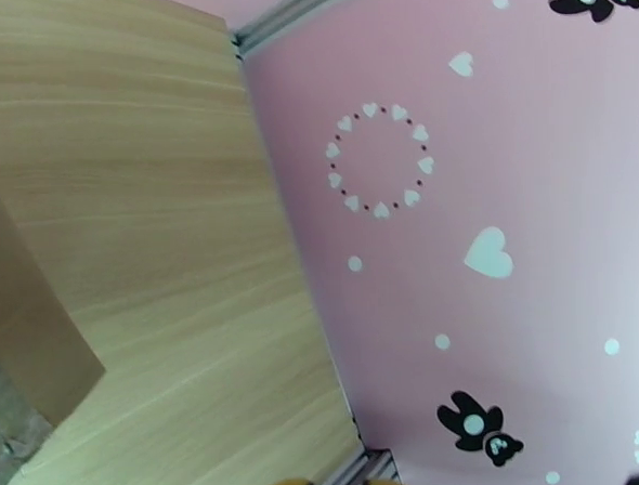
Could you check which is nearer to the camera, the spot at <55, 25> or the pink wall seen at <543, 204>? The spot at <55, 25>
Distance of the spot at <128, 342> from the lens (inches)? 14.9 inches
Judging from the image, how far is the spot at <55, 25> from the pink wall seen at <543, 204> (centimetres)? 63.3 centimetres
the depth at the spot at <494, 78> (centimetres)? 55.6 centimetres
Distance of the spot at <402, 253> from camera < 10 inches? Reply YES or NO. NO
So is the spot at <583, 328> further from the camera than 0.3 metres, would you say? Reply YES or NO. YES
